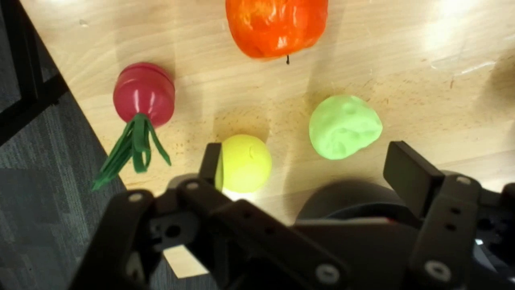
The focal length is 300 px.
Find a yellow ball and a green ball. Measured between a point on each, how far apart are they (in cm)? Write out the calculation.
Yellow ball: pixel (246, 154), depth ≈ 27.7 cm
Green ball: pixel (346, 126), depth ≈ 25.9 cm
Gap in the image plane ≈ 9.2 cm
Depth gap = 27.7 − 25.9 = 1.8 cm
Total distance = √(gap in the image plane² + depth gap²) = √(9.2² + 1.8²) = 9.4 cm
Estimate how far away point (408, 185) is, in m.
0.136
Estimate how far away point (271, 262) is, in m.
0.073
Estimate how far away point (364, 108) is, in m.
0.262
